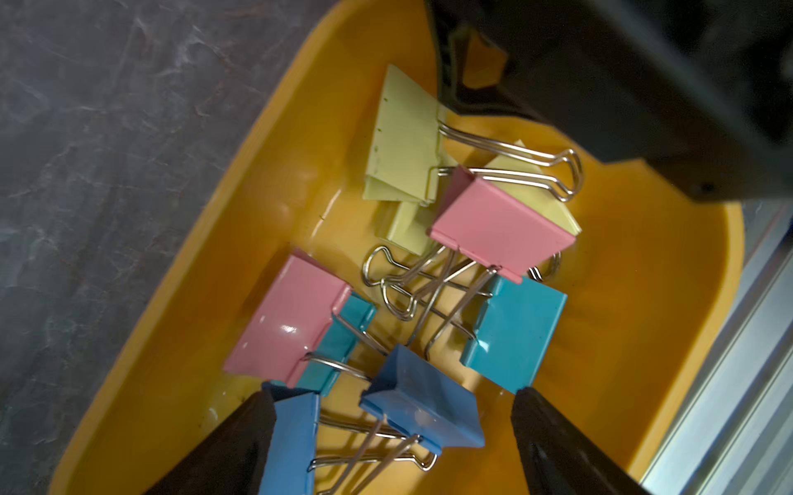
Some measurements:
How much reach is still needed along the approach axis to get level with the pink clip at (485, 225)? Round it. Approximately 5 centimetres
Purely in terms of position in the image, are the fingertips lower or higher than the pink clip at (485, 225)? Lower
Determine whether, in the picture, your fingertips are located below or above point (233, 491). Above
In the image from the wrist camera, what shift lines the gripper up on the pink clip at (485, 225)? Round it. 4 centimetres right / 4 centimetres up
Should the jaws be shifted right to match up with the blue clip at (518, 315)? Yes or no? Yes
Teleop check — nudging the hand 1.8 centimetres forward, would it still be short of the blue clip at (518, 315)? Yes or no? Yes
